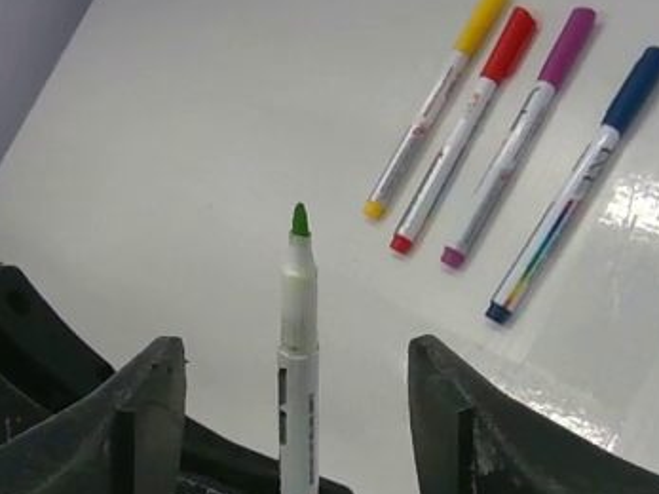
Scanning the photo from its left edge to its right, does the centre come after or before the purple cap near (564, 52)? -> before
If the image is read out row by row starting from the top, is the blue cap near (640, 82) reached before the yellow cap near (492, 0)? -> no
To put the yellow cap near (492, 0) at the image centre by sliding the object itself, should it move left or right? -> left
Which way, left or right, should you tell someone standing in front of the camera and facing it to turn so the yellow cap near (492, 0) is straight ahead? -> left
